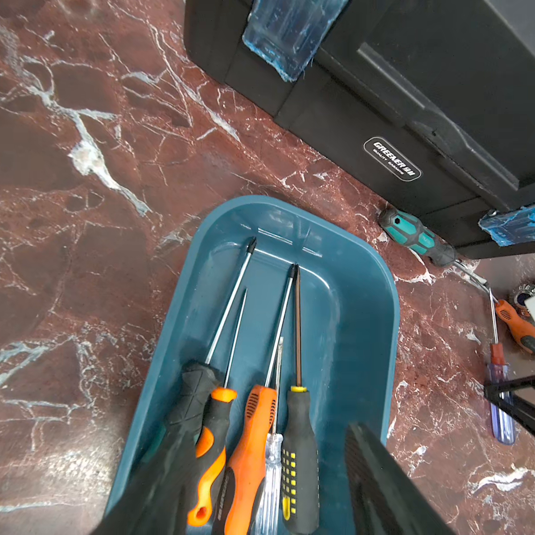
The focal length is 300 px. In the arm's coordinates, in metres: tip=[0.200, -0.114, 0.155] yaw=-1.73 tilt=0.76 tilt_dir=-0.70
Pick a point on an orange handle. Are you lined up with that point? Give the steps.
Orange handle: pixel (527, 335)
Spot straight below the gripper: (191, 373)
Error right in the image ~ 0.403 m
Error up in the image ~ 0.012 m
Image right, in the arm's axes = (cos(yaw), sin(yaw)) = (cos(-1.73), sin(-1.73)) = (-0.159, -0.987)
Image up, in the arm's axes = (-sin(yaw), cos(yaw)) = (0.987, -0.159)
Move = error right * image right + error up * image up = 0.403 * (-0.159, -0.987) + 0.012 * (0.987, -0.159) = (-0.052, -0.400) m
Target = tip + move = (0.200, -0.114) + (-0.052, -0.400) = (0.148, -0.514) m
Distance to move = sqrt((-0.052)**2 + (-0.400)**2) = 0.403 m
Lined up (within 0.02 m)? 0.403 >= 0.02, so no
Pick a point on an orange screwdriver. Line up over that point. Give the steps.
Orange screwdriver: pixel (241, 489)
Spot straight below the gripper: (191, 373)
Error right in the image ~ 0.035 m
Error up in the image ~ -0.071 m
Image right, in the arm's axes = (cos(yaw), sin(yaw)) = (cos(-1.73), sin(-1.73)) = (-0.159, -0.987)
Image up, in the arm's axes = (-sin(yaw), cos(yaw)) = (0.987, -0.159)
Move = error right * image right + error up * image up = 0.035 * (-0.159, -0.987) + (-0.071) * (0.987, -0.159) = (-0.076, -0.023) m
Target = tip + move = (0.200, -0.114) + (-0.076, -0.023) = (0.124, -0.137) m
Distance to move = sqrt((-0.076)**2 + (-0.023)**2) = 0.079 m
Already lined up (within 0.02 m)? 0.079 >= 0.02, so no
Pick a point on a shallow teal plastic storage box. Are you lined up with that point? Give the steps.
Shallow teal plastic storage box: pixel (351, 313)
Spot straight below the gripper: (191, 373)
Error right in the image ~ 0.141 m
Error up in the image ~ 0.038 m
Image right, in the arm's axes = (cos(yaw), sin(yaw)) = (cos(-1.73), sin(-1.73)) = (-0.159, -0.987)
Image up, in the arm's axes = (-sin(yaw), cos(yaw)) = (0.987, -0.159)
Move = error right * image right + error up * image up = 0.141 * (-0.159, -0.987) + 0.038 * (0.987, -0.159) = (0.015, -0.145) m
Target = tip + move = (0.200, -0.114) + (0.015, -0.145) = (0.215, -0.259) m
Distance to move = sqrt(0.015**2 + (-0.145)**2) = 0.146 m
Lined up (within 0.02 m)? 0.146 >= 0.02, so no
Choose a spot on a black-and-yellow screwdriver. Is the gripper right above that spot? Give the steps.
Black-and-yellow screwdriver: pixel (298, 437)
Spot straight below the gripper: (191, 373)
Error right in the image ~ 0.083 m
Error up in the image ~ -0.050 m
Image right, in the arm's axes = (cos(yaw), sin(yaw)) = (cos(-1.73), sin(-1.73)) = (-0.159, -0.987)
Image up, in the arm's axes = (-sin(yaw), cos(yaw)) = (0.987, -0.159)
Move = error right * image right + error up * image up = 0.083 * (-0.159, -0.987) + (-0.050) * (0.987, -0.159) = (-0.063, -0.074) m
Target = tip + move = (0.200, -0.114) + (-0.063, -0.074) = (0.137, -0.188) m
Distance to move = sqrt((-0.063)**2 + (-0.074)**2) = 0.097 m
Lined up (within 0.02 m)? 0.097 >= 0.02, so no
